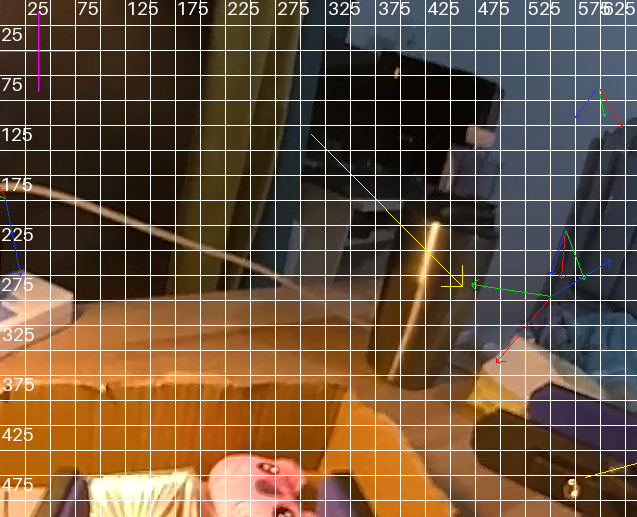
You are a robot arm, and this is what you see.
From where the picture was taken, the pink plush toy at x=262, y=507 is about 237 millimeters away.
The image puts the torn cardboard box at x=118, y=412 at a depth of 245 millimeters.
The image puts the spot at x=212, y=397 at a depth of 270 millimeters.
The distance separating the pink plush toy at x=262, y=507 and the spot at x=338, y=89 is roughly 1528 millimeters.
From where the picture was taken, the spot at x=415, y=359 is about 451 millimeters away.
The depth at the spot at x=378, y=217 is 1408 millimeters.
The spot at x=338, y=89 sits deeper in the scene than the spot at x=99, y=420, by 1373 millimeters.
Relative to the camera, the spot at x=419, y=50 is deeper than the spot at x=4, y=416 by 1715 millimeters.
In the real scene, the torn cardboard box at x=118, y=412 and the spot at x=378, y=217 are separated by 1207 millimeters, point to point.
